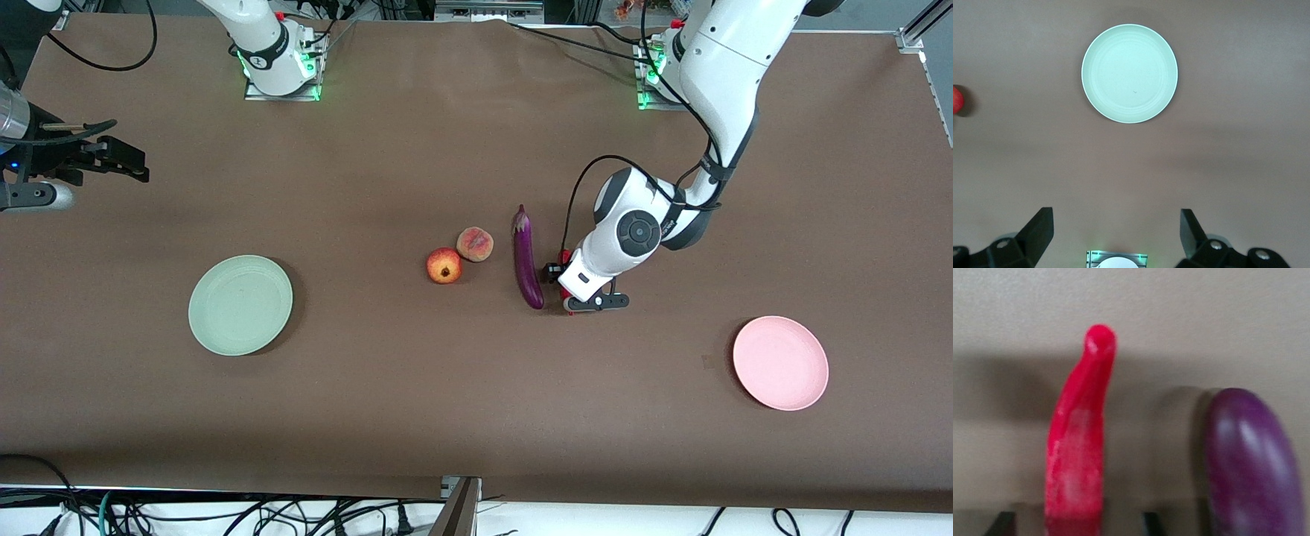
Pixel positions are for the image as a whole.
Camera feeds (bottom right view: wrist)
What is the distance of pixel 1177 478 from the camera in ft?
0.562

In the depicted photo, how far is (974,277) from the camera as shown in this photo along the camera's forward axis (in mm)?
129

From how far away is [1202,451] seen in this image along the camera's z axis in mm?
171

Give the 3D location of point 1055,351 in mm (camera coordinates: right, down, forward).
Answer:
(-32, -21, 143)

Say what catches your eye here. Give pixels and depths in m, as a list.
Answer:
- red chili pepper (1076,467): 0.132 m

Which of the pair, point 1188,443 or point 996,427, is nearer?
point 996,427

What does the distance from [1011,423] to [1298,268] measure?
145 mm

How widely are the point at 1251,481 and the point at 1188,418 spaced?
1.54 inches

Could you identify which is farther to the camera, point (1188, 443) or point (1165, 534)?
point (1188, 443)

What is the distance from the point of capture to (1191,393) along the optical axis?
16.2 cm

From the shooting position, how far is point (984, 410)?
142 mm

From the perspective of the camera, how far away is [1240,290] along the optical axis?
156 mm

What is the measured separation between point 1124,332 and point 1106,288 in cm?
1.9

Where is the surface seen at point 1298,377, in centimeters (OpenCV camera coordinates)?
(8.0, -1.2, 17.3)

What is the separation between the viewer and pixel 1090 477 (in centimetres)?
13.5

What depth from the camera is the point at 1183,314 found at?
15.2 centimetres
